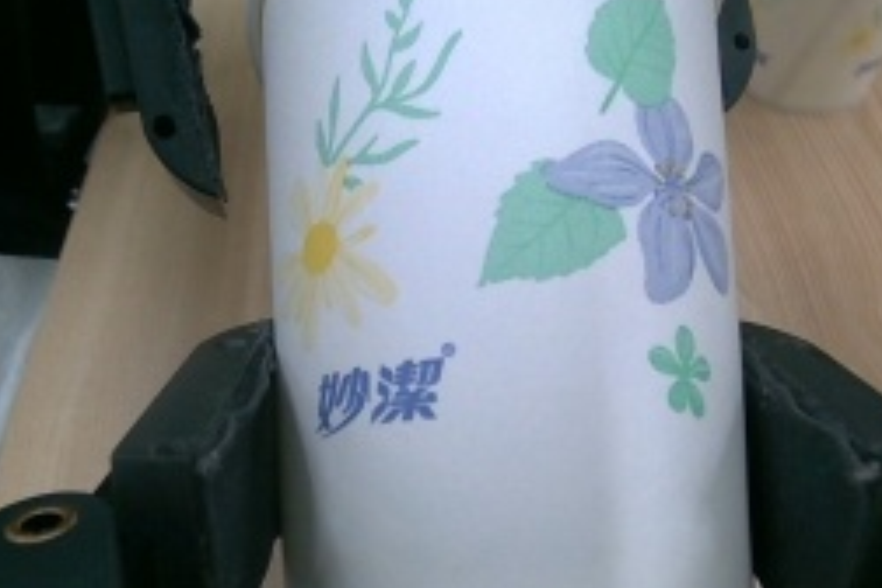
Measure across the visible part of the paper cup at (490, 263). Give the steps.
Actual span: about 5.1 cm
Endpoints: (274, 273), (729, 253)
Span in the image = sqrt((729 - 274)^2 + (273 - 253)^2) = 455 px
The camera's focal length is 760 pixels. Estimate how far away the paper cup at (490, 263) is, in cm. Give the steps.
Distance = focal length * actual span / span in the image = 760 * 5.1 / 455 = 8.5 cm
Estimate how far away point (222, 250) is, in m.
0.30
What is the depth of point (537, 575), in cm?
7.2
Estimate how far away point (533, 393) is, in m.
0.07
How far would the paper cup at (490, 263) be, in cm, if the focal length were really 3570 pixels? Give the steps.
Distance = focal length * actual span / span in the image = 3570 * 5.1 / 455 = 40.0 cm
